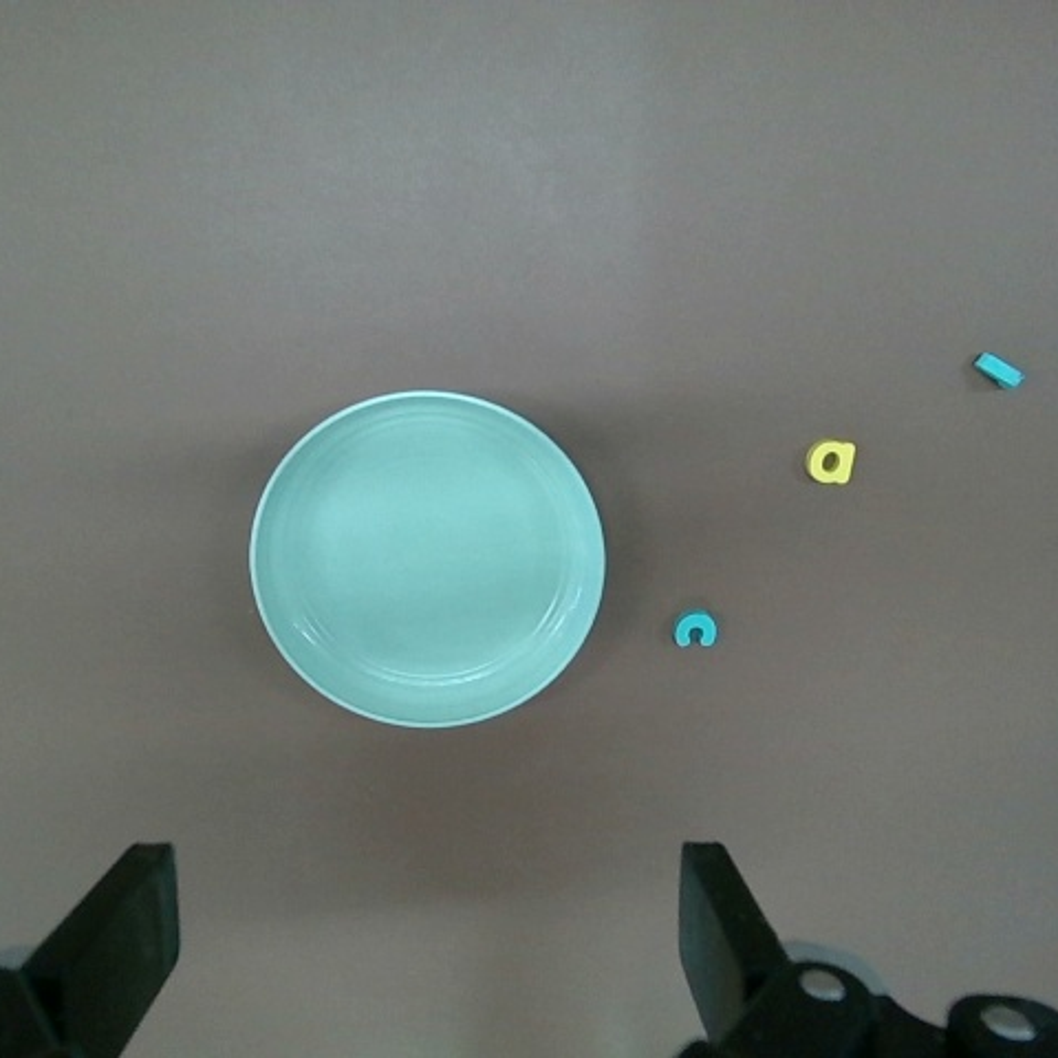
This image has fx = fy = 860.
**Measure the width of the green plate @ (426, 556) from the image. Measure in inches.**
7.7 inches

